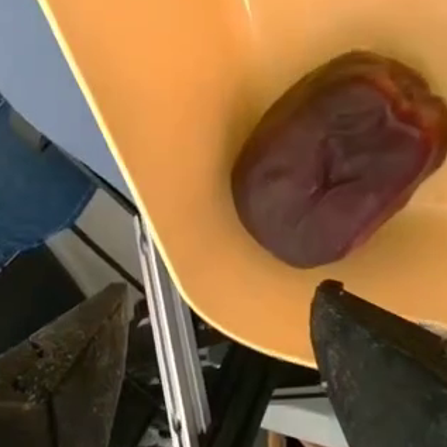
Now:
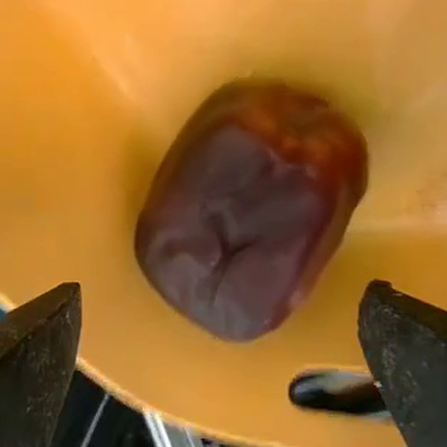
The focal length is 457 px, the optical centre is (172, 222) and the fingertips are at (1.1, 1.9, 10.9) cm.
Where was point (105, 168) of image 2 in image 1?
[219, 99]
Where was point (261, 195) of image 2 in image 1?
[371, 142]
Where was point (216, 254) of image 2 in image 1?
[315, 185]
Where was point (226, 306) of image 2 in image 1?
[306, 231]
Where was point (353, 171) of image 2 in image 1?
[444, 142]
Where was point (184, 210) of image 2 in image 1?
[298, 143]
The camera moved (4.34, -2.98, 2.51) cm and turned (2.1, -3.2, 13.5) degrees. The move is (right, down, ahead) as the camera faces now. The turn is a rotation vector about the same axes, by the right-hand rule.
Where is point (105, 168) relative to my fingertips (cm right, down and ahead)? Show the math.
Match in image 1: (219, 99)
Lens distortion: small
With the camera's turn undone = (219, 99) rotated by (-2.1, 3.2, -13.5) degrees = (216, 106)
Shift in x = 216 - 105 = 111 px
Pixels from centre = 216 - 172 = 44 px
Depth = (focal length * move right - pixels from centre * move ahead) / shift = (457 * 4.34 - 44 * 2.51) / 111 = (1983.38 - 110.44) / 111 = 1872.94 / 111 = 16.9 cm
Right of the camera = (x - centre x) * depth / focal length = (105 - 172) * 16.9 / 457 = -2.5 cm
Down from the camera = (y - centre y) * depth / focal length = (168 - 222) * 16.9 / 457 = -2.0 cm
Offset = (right, down, depth) - fingertips = (-2.5, -2.0, 16.9) - (1.1, 1.9, 10.9) = (-3.6, -3.9, 6.0) cm
Would closing now pinch that exact spot? no
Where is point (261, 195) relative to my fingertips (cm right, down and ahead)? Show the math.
Match in image 1: (371, 142)
Lens distortion: small
With the camera's turn undone = (371, 142) rotated by (-2.1, 3.2, -13.5) degrees = (377, 109)
Shift in x = 377 - 261 = 116 px
Pixels from centre = 377 - 172 = 205 px
Depth = (focal length * move right - pixels from centre * move ahead) / shift = (457 * 4.34 - 205 * 2.51) / 116 = (1983.38 - 514.55) / 116 = 1468.83 / 116 = 12.7 cm
Right of the camera = (x - centre x) * depth / focal length = (261 - 172) * 12.7 / 457 = 2.5 cm
Down from the camera = (y - centre y) * depth / focal length = (195 - 222) * 12.7 / 457 = -0.8 cm
Offset = (right, down, depth) - fingertips = (2.5, -0.8, 12.7) - (1.1, 1.9, 10.9) = (1.4, -2.7, 1.8) cm
Would closing now pinch that exact spot? no
